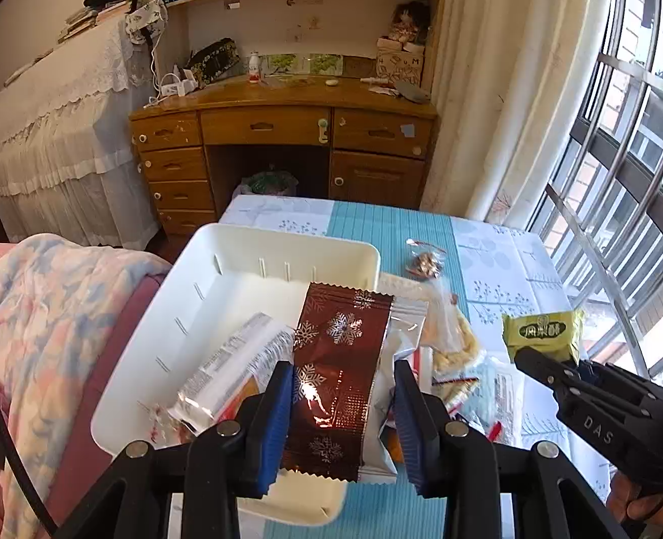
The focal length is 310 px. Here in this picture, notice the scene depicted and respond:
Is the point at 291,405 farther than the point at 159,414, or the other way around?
the point at 159,414

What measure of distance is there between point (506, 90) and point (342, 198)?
2.621 ft

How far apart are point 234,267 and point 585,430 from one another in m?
0.452

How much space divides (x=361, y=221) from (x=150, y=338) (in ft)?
1.308

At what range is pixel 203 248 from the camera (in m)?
0.410

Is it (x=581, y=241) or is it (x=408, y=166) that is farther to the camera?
(x=408, y=166)

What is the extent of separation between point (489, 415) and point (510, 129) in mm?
456

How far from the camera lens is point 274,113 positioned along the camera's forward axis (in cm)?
96.3

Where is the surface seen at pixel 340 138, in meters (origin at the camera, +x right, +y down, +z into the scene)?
(0.028, -0.451, 1.007)

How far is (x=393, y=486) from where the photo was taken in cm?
26.3

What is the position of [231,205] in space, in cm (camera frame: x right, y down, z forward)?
(-19.8, -12.8, 58.9)

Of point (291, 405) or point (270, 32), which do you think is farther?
point (270, 32)

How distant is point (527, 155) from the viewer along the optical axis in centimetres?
44.4

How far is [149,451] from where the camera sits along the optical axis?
61 mm

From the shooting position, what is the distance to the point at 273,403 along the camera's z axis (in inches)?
3.35

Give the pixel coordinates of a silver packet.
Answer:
(233, 369)

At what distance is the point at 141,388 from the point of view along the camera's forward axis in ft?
0.938

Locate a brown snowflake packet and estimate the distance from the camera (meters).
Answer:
[335,379], 0.105 meters

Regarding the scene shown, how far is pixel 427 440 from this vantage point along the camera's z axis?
0.068 m

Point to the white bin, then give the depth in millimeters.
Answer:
(259, 258), 434 millimeters
